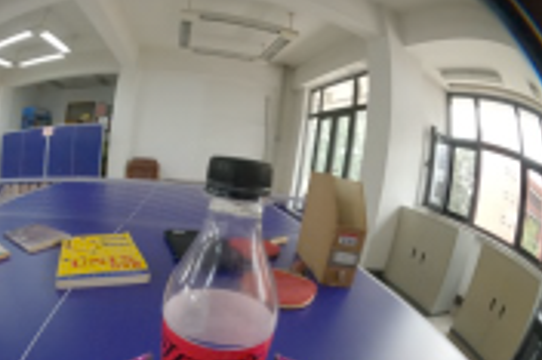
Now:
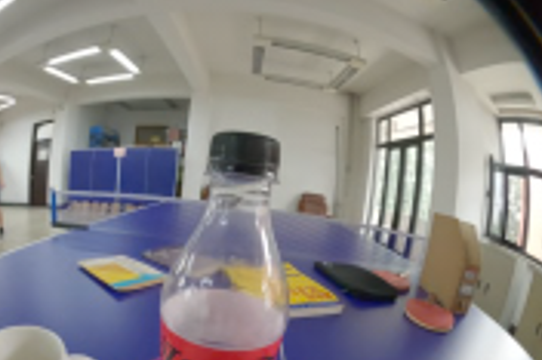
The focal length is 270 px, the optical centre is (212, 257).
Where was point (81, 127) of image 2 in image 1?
[14, 109]
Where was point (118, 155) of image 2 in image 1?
[47, 135]
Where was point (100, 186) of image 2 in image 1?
[29, 168]
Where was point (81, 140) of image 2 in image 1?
[14, 122]
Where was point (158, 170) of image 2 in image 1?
[84, 147]
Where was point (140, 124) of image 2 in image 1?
[71, 102]
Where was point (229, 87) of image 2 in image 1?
[158, 61]
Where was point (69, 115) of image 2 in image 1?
[3, 98]
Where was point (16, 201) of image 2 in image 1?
out of view
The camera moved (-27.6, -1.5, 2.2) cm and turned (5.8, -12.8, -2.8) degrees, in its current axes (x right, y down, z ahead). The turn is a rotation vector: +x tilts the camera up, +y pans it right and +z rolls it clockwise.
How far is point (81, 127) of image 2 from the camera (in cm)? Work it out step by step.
Match in image 1: (14, 109)
Lens distortion: too large to triangulate
Depth ≈ 668.7 cm
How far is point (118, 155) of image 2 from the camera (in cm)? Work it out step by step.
Match in image 1: (47, 135)
Lens distortion: too large to triangulate
Depth ≈ 593.6 cm
